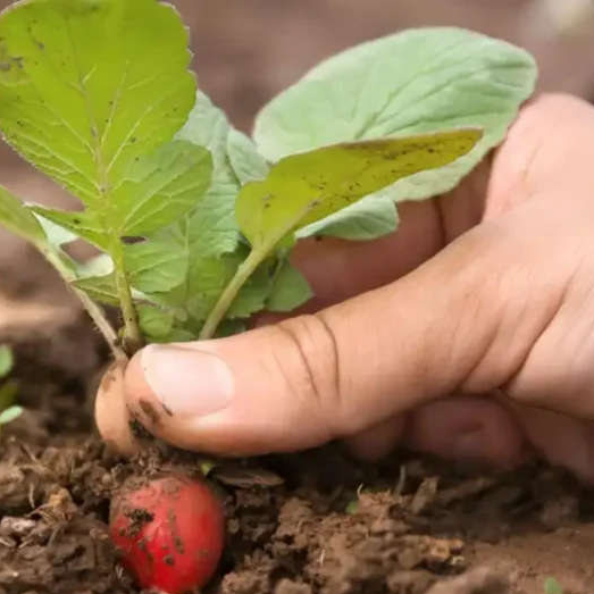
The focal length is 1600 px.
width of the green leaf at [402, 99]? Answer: 3.3 centimeters.
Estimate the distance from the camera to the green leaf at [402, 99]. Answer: 31.5 centimeters.
